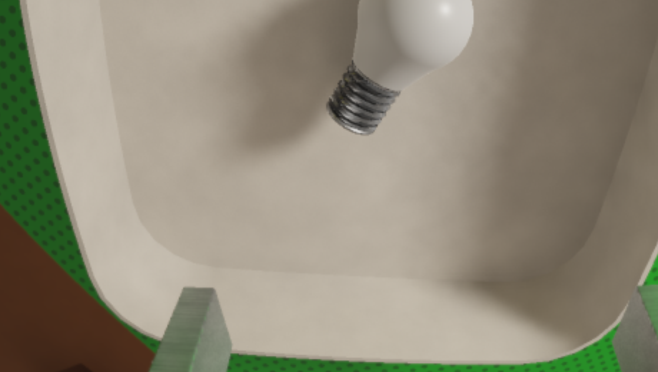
closer: pixel (x=123, y=132) or the bulb at (x=401, y=39):
the bulb at (x=401, y=39)
camera-to-bin at (x=472, y=160) distance:
0.288 m
pixel (x=511, y=301) distance from lens:
0.323 m
closer one (pixel (x=487, y=206), pixel (x=90, y=232)):
pixel (x=90, y=232)
real distance the bin at (x=472, y=160) to the bulb at (x=401, y=39):
0.105 m
pixel (x=3, y=25) depth estimate:
0.260 m
pixel (x=292, y=334) depth (from camera):
0.302 m
depth of pixel (x=498, y=341):
0.298 m
